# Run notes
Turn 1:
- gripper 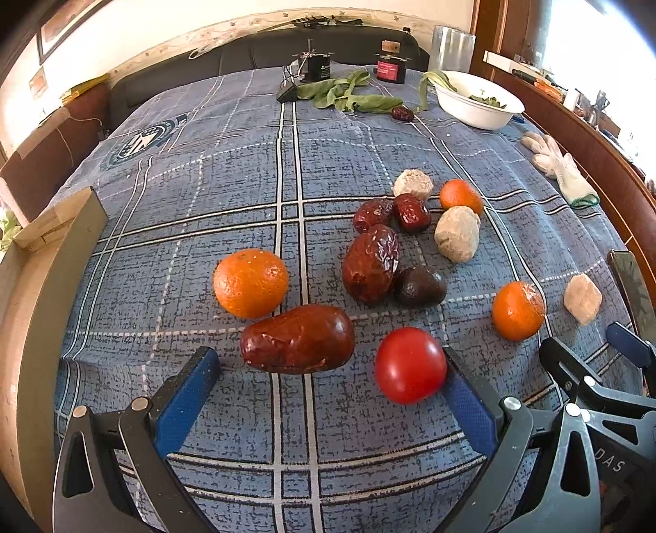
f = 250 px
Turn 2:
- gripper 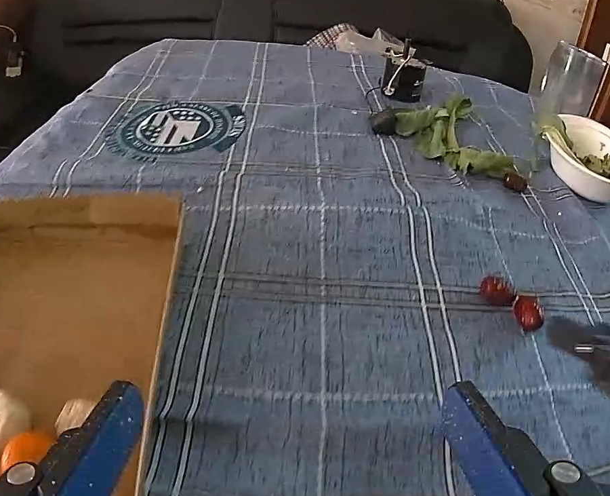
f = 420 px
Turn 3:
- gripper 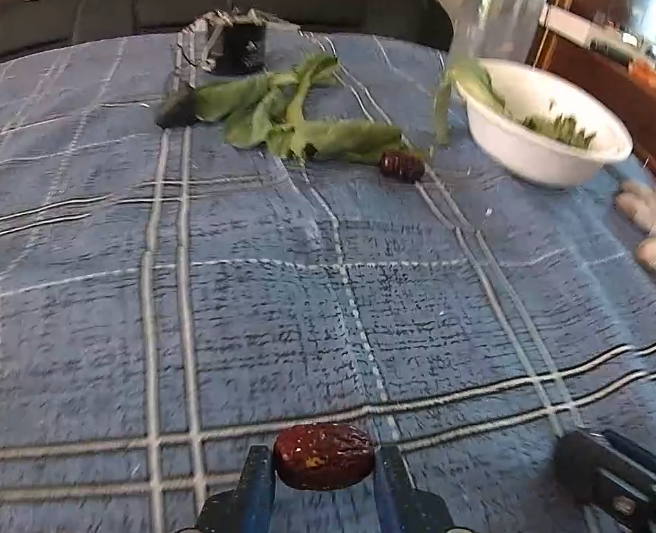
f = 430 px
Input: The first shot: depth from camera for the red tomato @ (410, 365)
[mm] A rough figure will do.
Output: Depth: 88 mm.
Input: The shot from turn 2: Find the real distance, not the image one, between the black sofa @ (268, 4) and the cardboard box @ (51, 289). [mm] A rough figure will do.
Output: Best guess: 1231 mm.
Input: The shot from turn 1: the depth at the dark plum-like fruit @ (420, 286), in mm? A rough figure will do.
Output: 112 mm, roughly.
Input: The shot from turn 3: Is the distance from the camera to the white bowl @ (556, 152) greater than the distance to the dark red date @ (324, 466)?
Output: Yes
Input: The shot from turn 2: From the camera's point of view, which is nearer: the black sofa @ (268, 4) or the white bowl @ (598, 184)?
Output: The closer one is the white bowl.
